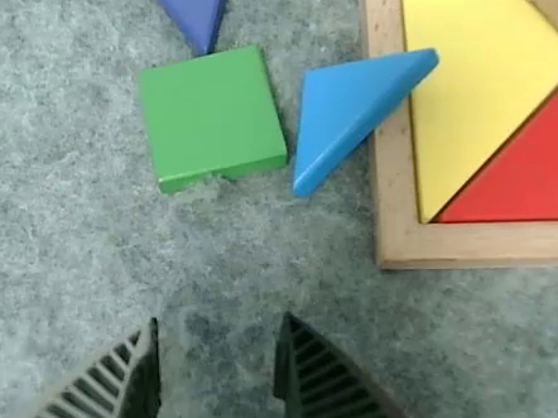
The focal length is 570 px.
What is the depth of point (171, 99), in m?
0.157
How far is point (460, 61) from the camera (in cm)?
15.3
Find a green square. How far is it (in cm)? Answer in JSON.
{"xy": [210, 115], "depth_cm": 15.4}
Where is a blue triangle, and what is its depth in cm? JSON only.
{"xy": [347, 106], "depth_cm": 14.8}
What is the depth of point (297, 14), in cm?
16.9
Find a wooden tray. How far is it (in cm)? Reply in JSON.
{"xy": [394, 200], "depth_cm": 14.6}
